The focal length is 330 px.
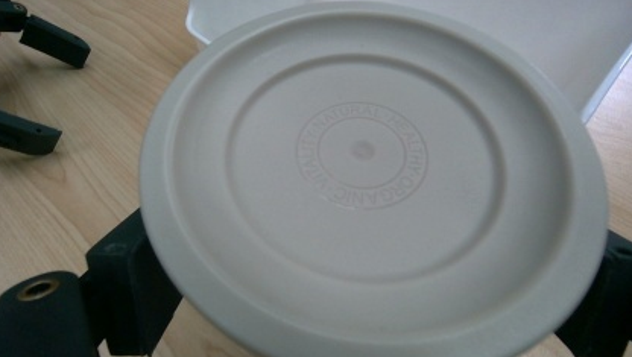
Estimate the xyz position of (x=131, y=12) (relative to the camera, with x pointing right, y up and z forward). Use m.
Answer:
(-0.182, 0.163, 0.322)

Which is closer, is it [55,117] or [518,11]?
[518,11]

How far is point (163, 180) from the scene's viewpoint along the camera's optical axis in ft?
0.222

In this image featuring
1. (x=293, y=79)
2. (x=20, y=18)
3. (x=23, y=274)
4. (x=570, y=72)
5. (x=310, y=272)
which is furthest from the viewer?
(x=20, y=18)

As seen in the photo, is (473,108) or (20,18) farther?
(20,18)

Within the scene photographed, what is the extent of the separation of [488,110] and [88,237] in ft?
0.671

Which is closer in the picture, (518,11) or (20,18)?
(518,11)

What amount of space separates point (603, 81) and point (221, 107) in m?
0.139

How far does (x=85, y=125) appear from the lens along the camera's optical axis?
23.4 cm

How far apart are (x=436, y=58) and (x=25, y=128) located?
9.03 inches

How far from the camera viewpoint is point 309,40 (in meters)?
0.090

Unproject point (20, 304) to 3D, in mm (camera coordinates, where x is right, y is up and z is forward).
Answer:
(-50, -21, 56)

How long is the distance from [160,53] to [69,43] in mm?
64

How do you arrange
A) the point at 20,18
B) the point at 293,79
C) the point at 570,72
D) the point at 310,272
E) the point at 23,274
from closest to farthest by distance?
the point at 310,272 → the point at 293,79 → the point at 23,274 → the point at 570,72 → the point at 20,18

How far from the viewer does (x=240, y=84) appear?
0.084 m

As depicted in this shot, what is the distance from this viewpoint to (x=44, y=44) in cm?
25.0

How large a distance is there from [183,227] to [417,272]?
4.6cm

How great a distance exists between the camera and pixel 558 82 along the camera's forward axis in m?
0.201

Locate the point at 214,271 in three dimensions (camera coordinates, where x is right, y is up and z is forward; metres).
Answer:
(-0.018, -0.017, 0.059)

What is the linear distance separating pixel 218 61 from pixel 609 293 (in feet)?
0.324

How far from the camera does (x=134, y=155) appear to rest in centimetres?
21.8

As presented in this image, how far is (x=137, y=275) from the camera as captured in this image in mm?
66

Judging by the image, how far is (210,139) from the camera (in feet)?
0.253
